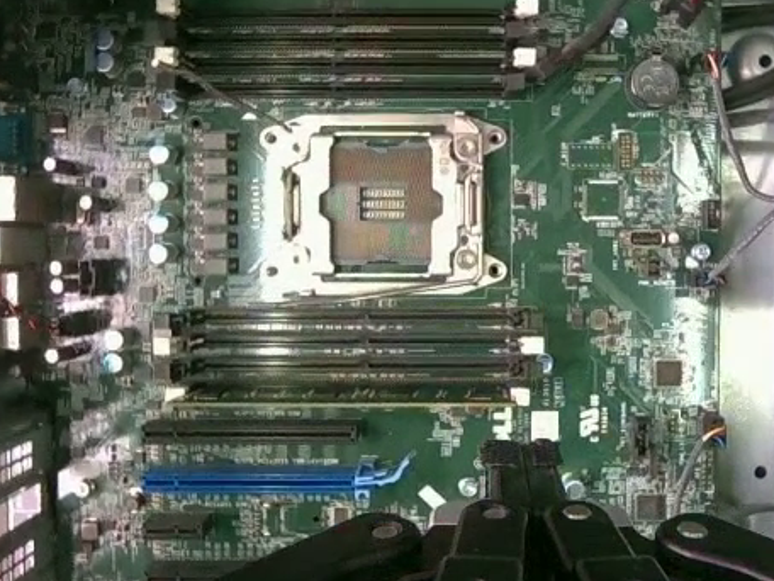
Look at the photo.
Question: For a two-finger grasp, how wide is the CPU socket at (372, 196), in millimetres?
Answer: Just about 93 millimetres.

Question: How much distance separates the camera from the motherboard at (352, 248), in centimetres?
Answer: Around 28.2 centimetres.

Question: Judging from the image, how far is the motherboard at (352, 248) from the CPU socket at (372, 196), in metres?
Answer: roughly 0.024 metres

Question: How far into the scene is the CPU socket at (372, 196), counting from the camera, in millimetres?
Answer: Roughly 282 millimetres.

